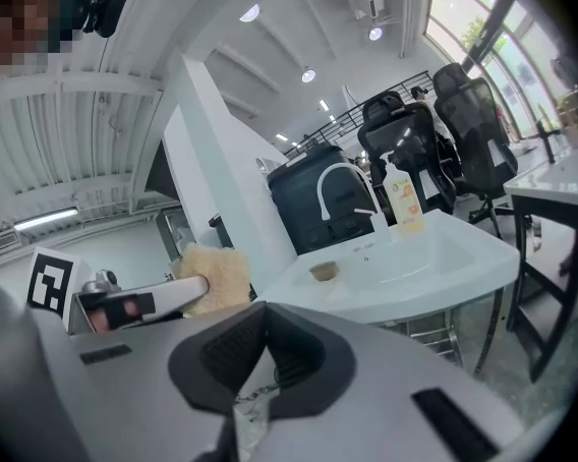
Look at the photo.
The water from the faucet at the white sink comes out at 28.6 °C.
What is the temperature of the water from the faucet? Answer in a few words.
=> 28.6 °C
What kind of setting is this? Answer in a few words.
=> An indoor workspace or lab
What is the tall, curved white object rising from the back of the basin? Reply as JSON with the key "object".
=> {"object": "faucet"}
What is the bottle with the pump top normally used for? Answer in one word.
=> Washing
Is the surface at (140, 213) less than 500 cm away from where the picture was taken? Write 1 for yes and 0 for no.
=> 1
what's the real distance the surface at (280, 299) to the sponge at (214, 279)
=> 41.3 cm
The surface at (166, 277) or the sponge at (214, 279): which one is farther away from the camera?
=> the surface at (166, 277)
